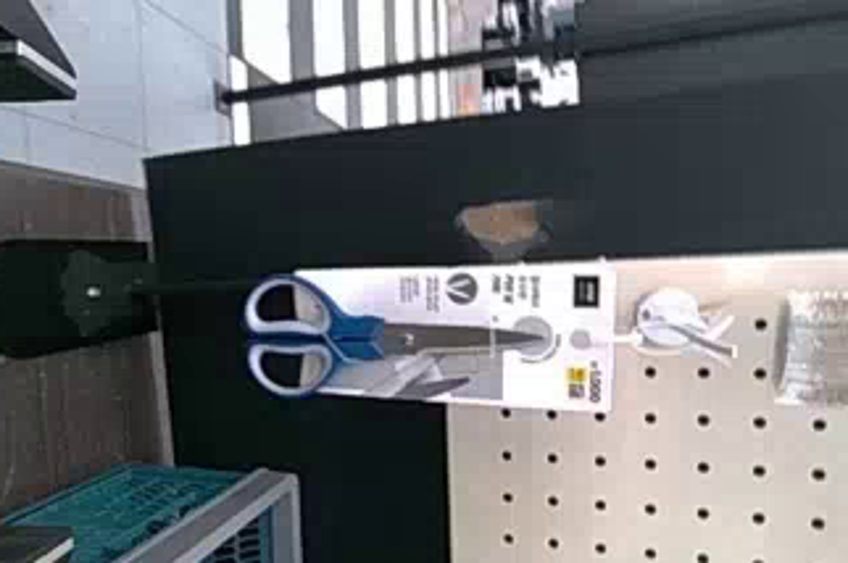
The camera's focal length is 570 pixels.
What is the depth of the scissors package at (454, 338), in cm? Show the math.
Actual size ≈ 15.1 cm
Endpoints: (322, 338), (612, 338)
Apparent size = 612 - 322 = 290 px
Depth = focal length * actual size / apparent size = 570 * 15.1 / 290 = 29.7 cm
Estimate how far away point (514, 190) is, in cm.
40.1
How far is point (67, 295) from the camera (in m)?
0.41
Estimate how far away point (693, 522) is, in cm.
34.6
